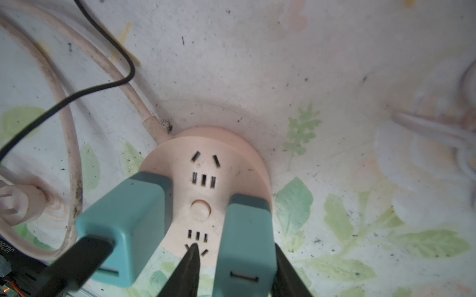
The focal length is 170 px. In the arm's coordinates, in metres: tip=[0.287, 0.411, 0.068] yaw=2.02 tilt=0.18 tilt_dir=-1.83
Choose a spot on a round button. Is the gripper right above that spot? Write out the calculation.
Round button: at (200, 209)
Spot straight below the gripper: (234, 250)
Offset right in the picture ≈ -0.026 m
Offset up in the picture ≈ 0.008 m
Picture right, in the arm's axes = (cos(yaw), sin(yaw)) = (cos(2.02), sin(2.02)) = (-0.434, 0.901)
Picture up, in the arm's axes = (-sin(yaw), cos(yaw)) = (-0.901, -0.434)
Move = offset right × picture right + offset up × picture up = -0.026 × (-0.434, 0.901) + 0.008 × (-0.901, -0.434) = (0.004, -0.027) m
New position = tip + move = (0.287, 0.411) + (0.004, -0.027) = (0.291, 0.384) m
Length of the move = √(0.004² + (-0.027)²) = 0.027 m
Lined up (within 0.02 m)? 0.027 ≥ 0.02, so no
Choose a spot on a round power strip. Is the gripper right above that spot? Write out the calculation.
Round power strip: at (214, 166)
Spot straight below the gripper: (234, 250)
Offset right in the picture ≈ -0.017 m
Offset up in the picture ≈ 0.037 m
Picture right, in the arm's axes = (cos(yaw), sin(yaw)) = (cos(2.02), sin(2.02)) = (-0.434, 0.901)
Picture up, in the arm's axes = (-sin(yaw), cos(yaw)) = (-0.901, -0.434)
Move = offset right × picture right + offset up × picture up = -0.017 × (-0.434, 0.901) + 0.037 × (-0.901, -0.434) = (-0.026, -0.031) m
New position = tip + move = (0.287, 0.411) + (-0.026, -0.031) = (0.261, 0.380) m
Length of the move = √((-0.026)² + (-0.031)²) = 0.040 m
Lined up (within 0.02 m)? 0.040 ≥ 0.02, so no
